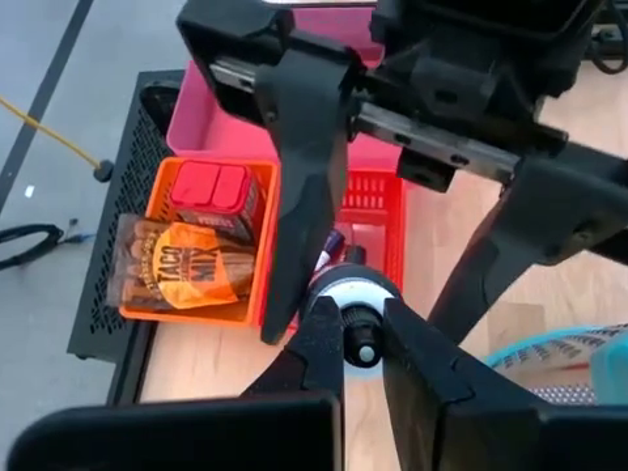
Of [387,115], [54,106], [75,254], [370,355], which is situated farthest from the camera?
[54,106]

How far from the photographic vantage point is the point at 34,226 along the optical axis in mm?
1256

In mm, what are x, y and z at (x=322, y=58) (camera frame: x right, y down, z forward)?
(3, -55, 130)

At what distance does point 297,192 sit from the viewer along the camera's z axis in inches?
5.04

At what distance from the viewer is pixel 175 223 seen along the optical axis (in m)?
0.380

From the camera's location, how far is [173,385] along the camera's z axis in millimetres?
370

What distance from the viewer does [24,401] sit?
1216 mm

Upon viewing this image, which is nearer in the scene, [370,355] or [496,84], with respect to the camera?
[370,355]

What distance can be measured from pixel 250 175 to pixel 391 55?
23.8 cm

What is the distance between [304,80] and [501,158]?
67 mm

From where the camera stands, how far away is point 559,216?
0.369ft

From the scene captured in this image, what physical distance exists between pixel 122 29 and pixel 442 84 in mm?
2045

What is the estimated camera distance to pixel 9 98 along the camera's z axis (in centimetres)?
171.0

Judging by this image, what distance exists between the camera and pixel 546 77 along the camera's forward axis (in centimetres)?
11.8

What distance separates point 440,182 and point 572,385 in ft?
0.421

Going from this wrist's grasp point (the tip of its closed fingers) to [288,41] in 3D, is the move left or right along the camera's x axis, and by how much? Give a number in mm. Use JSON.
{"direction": "left", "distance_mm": 20}

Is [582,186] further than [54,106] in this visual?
No

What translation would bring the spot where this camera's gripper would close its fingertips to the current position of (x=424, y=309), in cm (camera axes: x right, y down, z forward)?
(8.6, 4.5, 26.4)

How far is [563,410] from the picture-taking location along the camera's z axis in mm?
35

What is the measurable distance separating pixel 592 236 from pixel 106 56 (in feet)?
6.569

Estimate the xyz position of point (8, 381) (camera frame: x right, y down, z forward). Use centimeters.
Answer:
(-89.8, 42.9, 124.6)

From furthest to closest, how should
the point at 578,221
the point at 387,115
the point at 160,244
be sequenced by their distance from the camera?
the point at 160,244 > the point at 387,115 > the point at 578,221

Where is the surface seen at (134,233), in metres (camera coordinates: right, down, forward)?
(-0.153, -0.002, 0.363)

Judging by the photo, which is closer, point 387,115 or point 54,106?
point 387,115

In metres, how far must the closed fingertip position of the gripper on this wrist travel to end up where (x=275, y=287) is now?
0.029

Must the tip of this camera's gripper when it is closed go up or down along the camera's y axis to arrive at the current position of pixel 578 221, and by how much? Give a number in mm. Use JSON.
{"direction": "up", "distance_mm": 24}

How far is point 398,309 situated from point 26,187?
1.784 metres
